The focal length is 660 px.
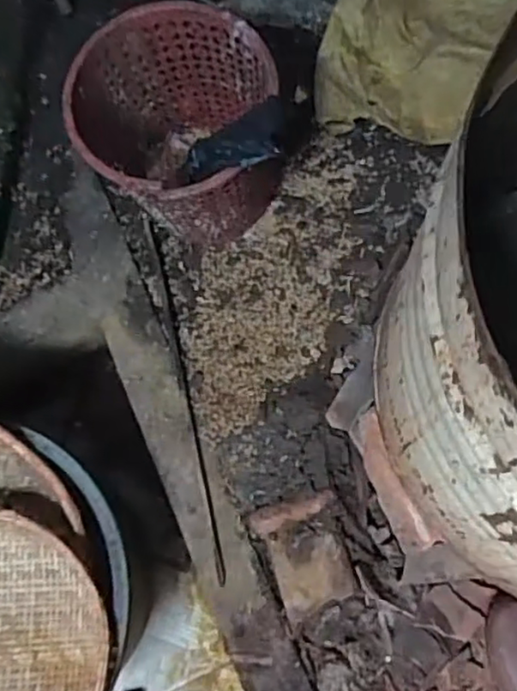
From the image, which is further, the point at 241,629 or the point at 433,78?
the point at 433,78

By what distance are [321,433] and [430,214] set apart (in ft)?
1.647

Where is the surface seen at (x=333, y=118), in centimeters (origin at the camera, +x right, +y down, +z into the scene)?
(13.0, -37.7, 108.7)

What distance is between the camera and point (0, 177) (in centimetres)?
119.2

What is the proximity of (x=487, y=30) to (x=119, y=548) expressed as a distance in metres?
1.091

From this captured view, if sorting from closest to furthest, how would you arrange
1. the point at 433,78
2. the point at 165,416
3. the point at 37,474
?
the point at 37,474, the point at 165,416, the point at 433,78

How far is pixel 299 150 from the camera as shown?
1.166 metres

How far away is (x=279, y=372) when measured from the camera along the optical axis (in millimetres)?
1026

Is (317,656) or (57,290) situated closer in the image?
(317,656)

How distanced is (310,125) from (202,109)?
0.665 feet

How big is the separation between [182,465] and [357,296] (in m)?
0.384

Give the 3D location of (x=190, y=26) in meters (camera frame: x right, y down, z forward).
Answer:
(-0.092, -0.459, 0.967)

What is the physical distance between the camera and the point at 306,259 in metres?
1.091

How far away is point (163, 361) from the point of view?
1.061 meters

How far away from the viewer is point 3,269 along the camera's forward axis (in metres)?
1.149

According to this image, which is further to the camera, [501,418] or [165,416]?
[165,416]

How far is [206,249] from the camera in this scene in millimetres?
1124

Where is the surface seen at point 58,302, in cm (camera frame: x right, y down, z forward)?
(-32.0, -6.9, 111.2)

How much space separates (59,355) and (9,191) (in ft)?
0.967

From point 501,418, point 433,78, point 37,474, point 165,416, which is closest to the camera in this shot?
point 501,418

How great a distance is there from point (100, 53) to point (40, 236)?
332 mm

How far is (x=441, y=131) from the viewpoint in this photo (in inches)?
44.03

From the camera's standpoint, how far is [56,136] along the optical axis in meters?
1.205
